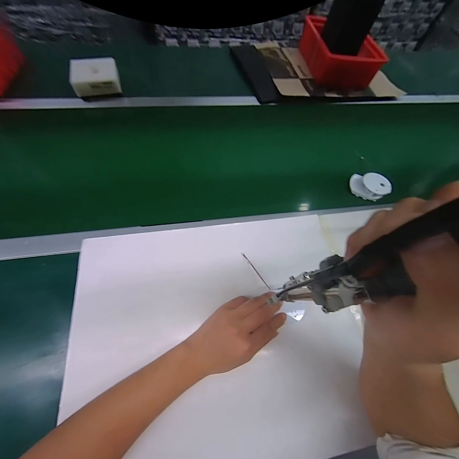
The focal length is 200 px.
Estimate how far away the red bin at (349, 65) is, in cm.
69.2
